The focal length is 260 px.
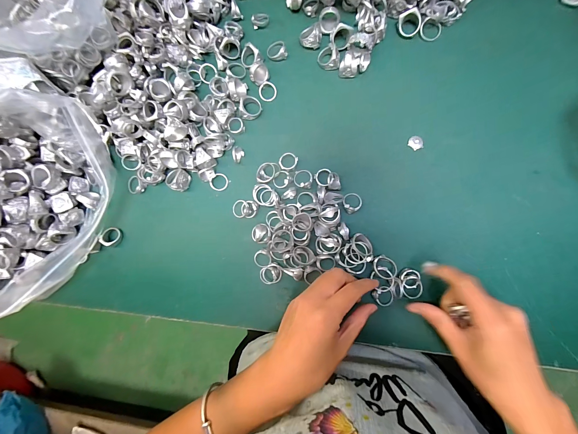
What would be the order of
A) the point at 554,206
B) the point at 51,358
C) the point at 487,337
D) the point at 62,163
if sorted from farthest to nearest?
the point at 51,358 → the point at 62,163 → the point at 554,206 → the point at 487,337

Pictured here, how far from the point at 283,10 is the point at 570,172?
0.385 meters

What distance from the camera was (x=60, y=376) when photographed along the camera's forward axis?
1082mm

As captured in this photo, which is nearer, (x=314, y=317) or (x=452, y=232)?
(x=314, y=317)

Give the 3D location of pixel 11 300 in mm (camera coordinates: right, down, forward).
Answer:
(-305, 92, 283)

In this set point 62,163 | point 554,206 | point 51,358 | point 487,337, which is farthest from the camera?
point 51,358

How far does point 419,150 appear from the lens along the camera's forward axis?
30.0 centimetres

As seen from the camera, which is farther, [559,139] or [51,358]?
[51,358]

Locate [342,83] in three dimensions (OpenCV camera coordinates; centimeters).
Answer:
(6.6, -16.4, 31.8)

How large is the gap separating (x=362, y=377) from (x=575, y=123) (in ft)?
1.165

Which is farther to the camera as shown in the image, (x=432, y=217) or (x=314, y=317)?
(x=432, y=217)

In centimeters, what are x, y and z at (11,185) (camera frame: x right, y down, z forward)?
(-31.8, -3.7, 29.6)

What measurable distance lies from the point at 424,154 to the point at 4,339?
5.372 feet

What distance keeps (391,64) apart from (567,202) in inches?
9.64

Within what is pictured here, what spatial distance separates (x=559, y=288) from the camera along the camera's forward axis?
10.69 inches

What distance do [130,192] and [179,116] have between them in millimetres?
119

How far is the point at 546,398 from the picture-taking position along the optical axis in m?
0.204

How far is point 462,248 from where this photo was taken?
0.283 metres

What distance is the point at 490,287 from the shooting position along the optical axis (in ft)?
0.903

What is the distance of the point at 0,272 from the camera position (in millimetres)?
317

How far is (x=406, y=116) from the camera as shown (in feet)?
1.006

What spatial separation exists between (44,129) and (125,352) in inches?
42.44

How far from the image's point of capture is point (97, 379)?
108.9 centimetres
